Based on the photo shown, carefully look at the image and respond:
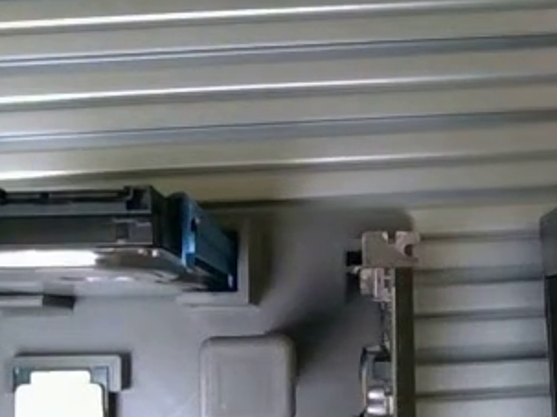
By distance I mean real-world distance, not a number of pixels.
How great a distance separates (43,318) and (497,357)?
23.0 centimetres

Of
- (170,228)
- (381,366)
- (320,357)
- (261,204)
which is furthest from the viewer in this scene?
(261,204)

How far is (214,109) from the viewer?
387mm

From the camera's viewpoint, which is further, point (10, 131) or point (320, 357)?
point (10, 131)

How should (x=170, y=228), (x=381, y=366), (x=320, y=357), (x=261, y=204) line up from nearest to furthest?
1. (x=170, y=228)
2. (x=381, y=366)
3. (x=320, y=357)
4. (x=261, y=204)

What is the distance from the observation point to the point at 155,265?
23.6 cm

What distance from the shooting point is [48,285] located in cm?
29.3

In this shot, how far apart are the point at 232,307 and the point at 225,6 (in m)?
0.158

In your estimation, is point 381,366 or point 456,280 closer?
point 381,366

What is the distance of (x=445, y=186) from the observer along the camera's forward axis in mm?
371

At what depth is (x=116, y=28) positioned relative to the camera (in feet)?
1.309

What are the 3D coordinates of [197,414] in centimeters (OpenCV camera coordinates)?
(-4.0, 10.2, 35.4)

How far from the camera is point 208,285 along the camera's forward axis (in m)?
0.323

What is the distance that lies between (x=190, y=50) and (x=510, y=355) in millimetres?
228

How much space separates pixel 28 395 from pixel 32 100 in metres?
0.154

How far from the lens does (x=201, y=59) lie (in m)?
0.392

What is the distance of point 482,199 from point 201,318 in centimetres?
15.6

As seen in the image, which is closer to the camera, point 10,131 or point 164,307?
point 164,307

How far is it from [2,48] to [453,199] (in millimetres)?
249

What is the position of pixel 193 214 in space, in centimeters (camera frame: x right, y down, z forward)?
(-2.8, 0.2, 24.5)

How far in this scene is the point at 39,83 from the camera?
398 mm

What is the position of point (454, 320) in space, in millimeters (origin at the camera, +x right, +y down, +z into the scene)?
(90, 57, 360)

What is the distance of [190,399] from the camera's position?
355 millimetres
